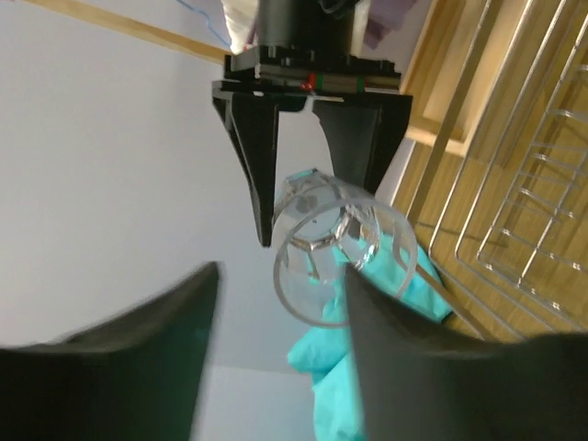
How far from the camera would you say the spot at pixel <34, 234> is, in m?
About 0.581 metres.
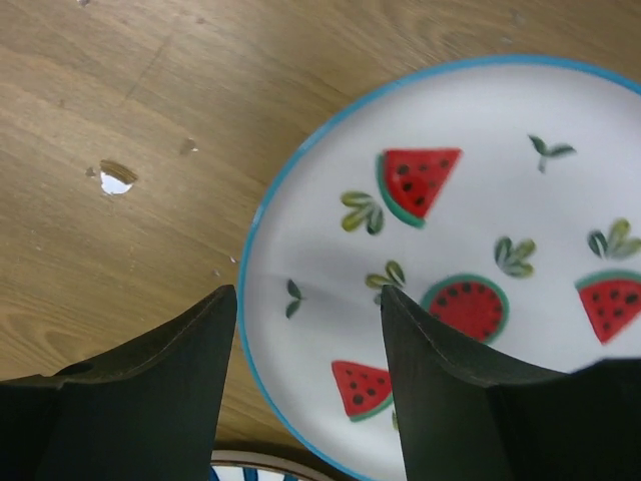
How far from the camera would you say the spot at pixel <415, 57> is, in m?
About 0.155 metres.
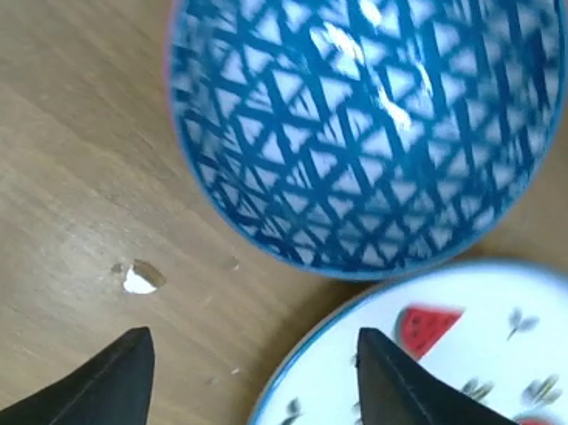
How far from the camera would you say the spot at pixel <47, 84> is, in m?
About 0.220 metres.
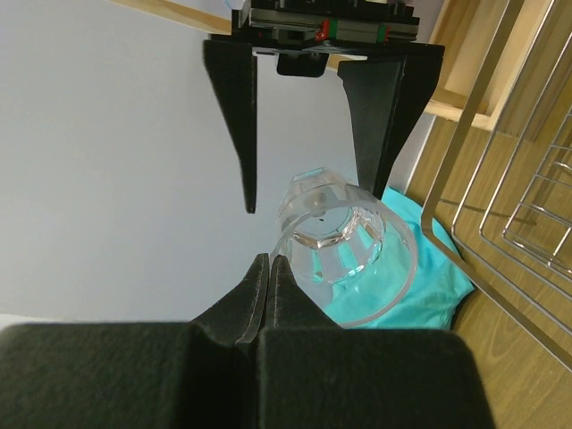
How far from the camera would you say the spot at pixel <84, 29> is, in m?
About 0.497 metres.
